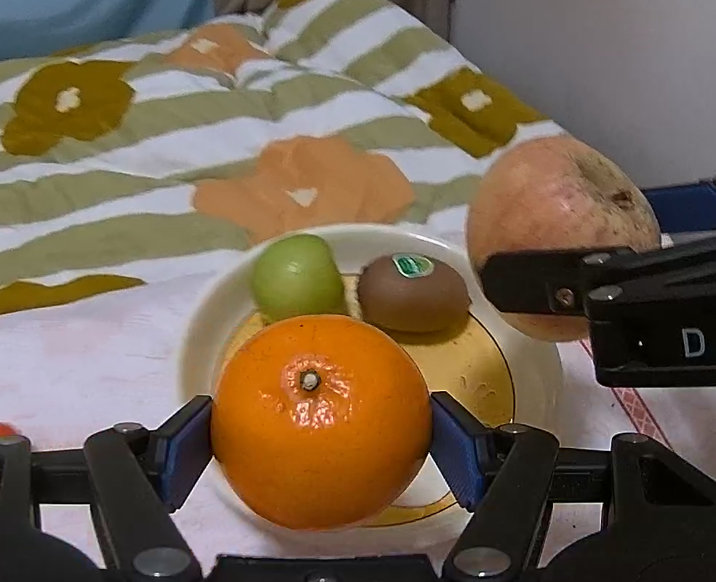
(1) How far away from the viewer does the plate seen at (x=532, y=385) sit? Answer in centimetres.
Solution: Estimated at 27.5 centimetres.
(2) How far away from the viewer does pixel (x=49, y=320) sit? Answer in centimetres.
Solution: Estimated at 31.2 centimetres.
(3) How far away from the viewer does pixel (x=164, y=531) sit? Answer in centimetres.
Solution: Estimated at 6.8 centimetres.
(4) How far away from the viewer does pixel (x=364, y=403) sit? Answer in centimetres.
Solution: Estimated at 12.4 centimetres.
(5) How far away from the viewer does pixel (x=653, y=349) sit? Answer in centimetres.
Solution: Estimated at 9.8 centimetres.
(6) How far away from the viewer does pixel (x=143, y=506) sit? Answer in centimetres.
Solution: Estimated at 7.4 centimetres.
